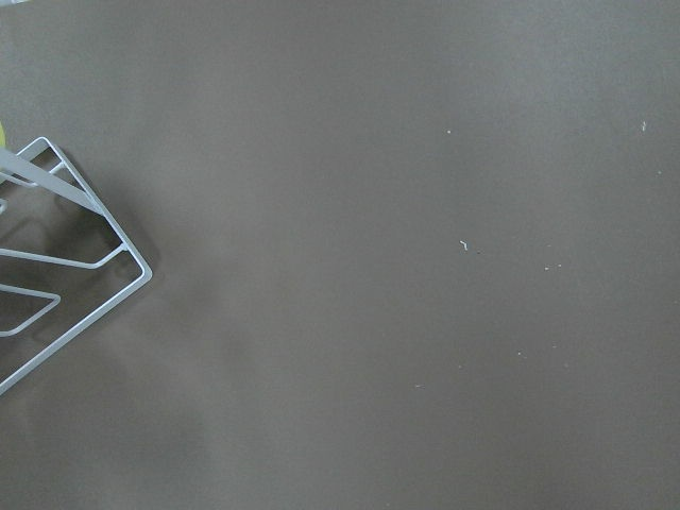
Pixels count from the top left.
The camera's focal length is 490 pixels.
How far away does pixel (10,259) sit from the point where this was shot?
Somewhere near 35.9 centimetres.
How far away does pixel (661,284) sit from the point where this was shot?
Somewhere near 35.5 centimetres.
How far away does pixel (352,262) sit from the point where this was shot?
Somewhere near 35.8 centimetres.
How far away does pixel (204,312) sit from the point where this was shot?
Somewhere near 35.3 centimetres.
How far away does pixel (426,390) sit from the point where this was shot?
Somewhere near 34.4 centimetres.
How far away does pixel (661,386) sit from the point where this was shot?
Somewhere near 34.4 centimetres.
